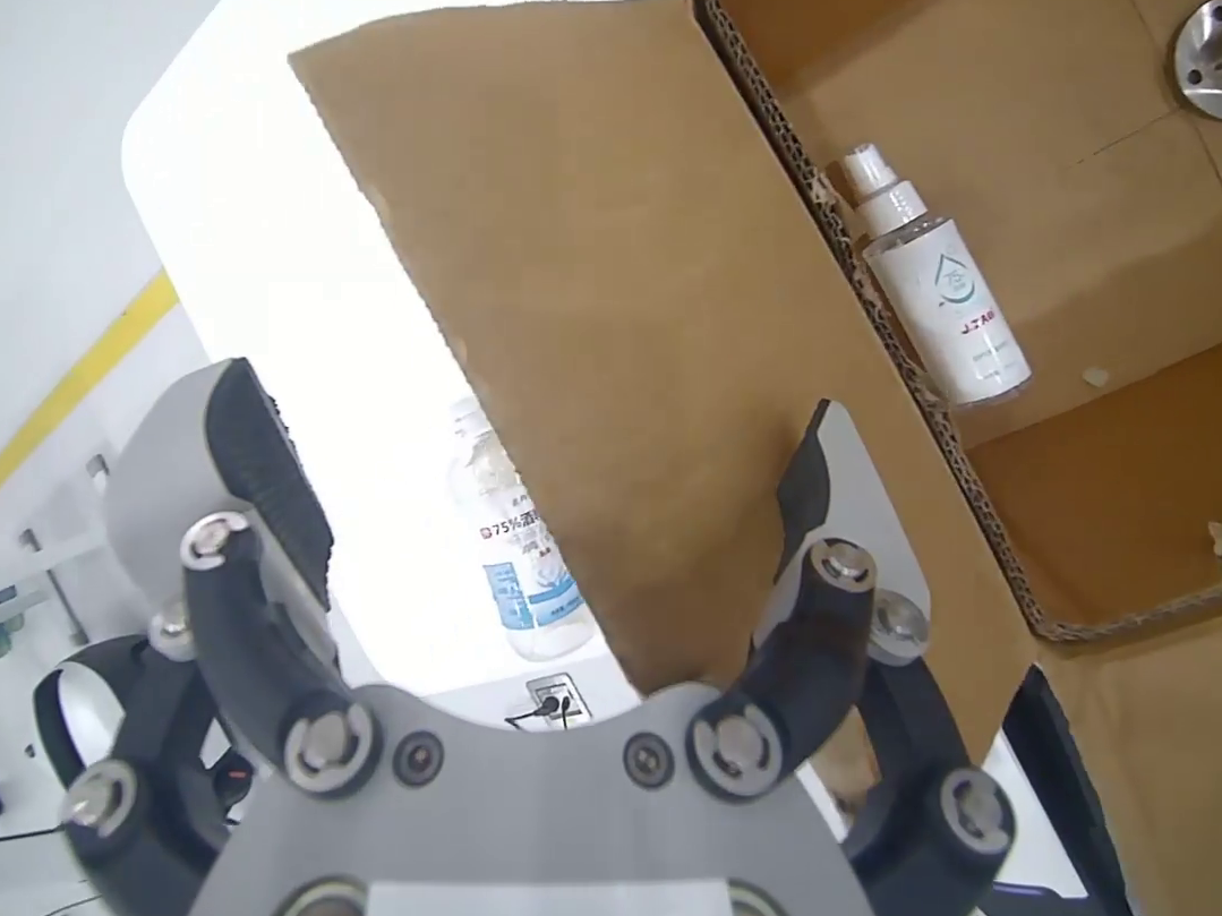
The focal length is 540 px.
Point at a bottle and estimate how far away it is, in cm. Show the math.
Pixel: (928, 274)
Edges: (858, 147), (997, 398)
Apparent size = sqrt((997 - 858)**2 + (398 - 147)**2) = 287 px
Physical size ~ 13.5 cm
Distance = focal length * physical size / apparent size = 540 * 13.5 / 287 = 25.4 cm
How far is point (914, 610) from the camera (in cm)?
8.3
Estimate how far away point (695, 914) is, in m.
0.048
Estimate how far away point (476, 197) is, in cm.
10.2
